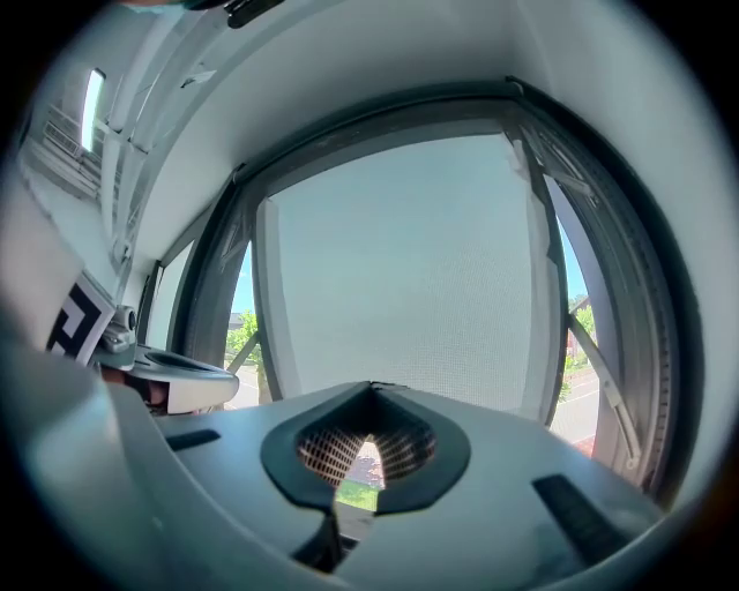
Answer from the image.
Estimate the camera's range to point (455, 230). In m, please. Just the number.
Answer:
0.348
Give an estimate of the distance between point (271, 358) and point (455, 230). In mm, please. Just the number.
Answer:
641
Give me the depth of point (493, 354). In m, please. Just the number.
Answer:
0.322
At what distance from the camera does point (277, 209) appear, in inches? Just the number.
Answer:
20.0
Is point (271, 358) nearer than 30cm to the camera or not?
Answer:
no
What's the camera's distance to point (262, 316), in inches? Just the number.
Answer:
19.7
